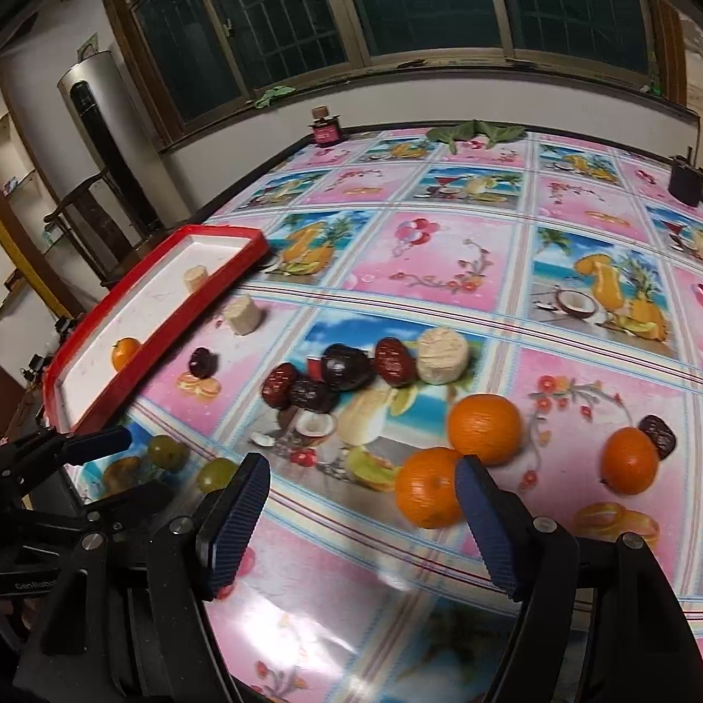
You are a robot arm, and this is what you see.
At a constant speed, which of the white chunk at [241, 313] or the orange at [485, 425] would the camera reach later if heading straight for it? the white chunk
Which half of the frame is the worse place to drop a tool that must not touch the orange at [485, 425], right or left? right
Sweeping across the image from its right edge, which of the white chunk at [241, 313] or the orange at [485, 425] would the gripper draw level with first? the orange
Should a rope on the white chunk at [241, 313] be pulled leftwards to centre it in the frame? no
